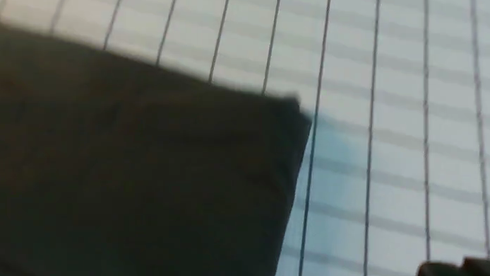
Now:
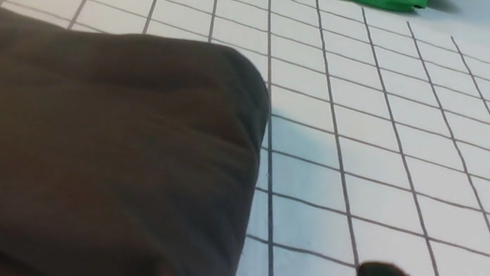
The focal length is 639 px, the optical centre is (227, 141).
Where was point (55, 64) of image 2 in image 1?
[148, 126]
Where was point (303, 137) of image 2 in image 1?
[341, 140]
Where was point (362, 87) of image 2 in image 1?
[405, 64]
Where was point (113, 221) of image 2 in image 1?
out of view
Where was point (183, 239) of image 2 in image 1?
out of view
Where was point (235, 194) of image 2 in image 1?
[269, 234]
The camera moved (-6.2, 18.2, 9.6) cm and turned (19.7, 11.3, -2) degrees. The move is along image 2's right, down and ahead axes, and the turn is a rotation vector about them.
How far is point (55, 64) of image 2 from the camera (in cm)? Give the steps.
In image 1: (148, 126)
Lens distortion: small
Without the rotation = (148, 126) rotated by (-19.7, -11.3, 2) degrees = (2, 353)
Parallax in y = 353 - 64 = 289 px
Pixels from centre = 353 - 141 = 212 px
Depth = (focal length · move down - pixels from centre · move ahead) / parallax = (639 · 18.2 - 212 · 9.6) / 289 = (11629.8 - 2035.2) / 289 = 9594.6 / 289 = 33.2 cm
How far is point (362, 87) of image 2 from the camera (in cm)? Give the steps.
In image 1: (405, 64)
Lens distortion: small
Without the rotation = (405, 64) rotated by (-19.7, -11.3, 2) degrees = (274, 290)
Parallax in y = 290 - 87 = 203 px
Pixels from centre = 290 - 141 = 149 px
Depth = (focal length · move down - pixels from centre · move ahead) / parallax = (639 · 18.2 - 149 · 9.6) / 203 = (11629.8 - 1430.4) / 203 = 10199.4 / 203 = 50.2 cm
